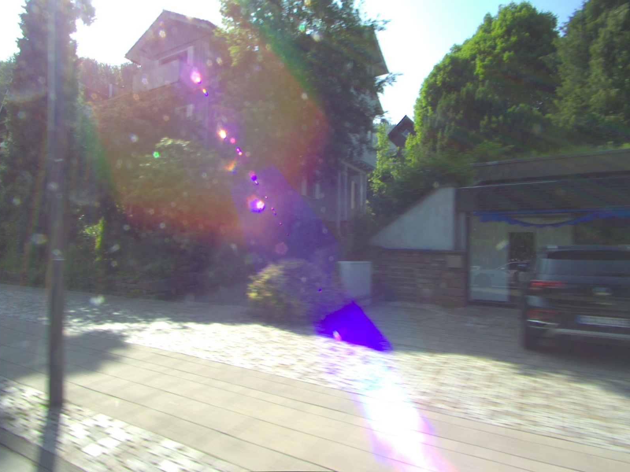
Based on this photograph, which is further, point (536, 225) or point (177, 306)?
point (536, 225)

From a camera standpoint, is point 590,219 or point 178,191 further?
point 178,191

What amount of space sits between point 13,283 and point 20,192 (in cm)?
557

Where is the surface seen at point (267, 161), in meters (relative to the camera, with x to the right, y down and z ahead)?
(-1.86, -2.81, 15.09)

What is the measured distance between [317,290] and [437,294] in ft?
13.7

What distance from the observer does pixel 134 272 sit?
453 inches

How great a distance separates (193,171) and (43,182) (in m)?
7.26

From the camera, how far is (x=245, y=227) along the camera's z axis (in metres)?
12.5

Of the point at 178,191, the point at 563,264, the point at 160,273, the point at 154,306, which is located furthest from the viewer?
the point at 178,191

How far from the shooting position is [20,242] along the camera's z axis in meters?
16.4

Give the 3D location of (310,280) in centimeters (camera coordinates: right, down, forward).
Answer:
(-10, 87, 781)

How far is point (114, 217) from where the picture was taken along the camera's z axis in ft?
49.3

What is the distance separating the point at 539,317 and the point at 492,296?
256 inches

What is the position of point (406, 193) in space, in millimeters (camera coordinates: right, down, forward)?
(2675, -1213, 11671)

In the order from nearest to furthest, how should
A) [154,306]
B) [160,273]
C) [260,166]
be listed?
[154,306]
[160,273]
[260,166]

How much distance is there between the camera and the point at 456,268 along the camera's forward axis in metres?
10.3

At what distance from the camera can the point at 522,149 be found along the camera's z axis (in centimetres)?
2209

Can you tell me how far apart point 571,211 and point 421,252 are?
3.51 meters

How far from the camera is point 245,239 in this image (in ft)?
43.1

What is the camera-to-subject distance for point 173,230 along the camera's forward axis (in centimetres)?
1128

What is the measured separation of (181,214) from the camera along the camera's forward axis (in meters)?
11.7

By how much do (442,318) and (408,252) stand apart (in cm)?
262

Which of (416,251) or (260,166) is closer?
(416,251)
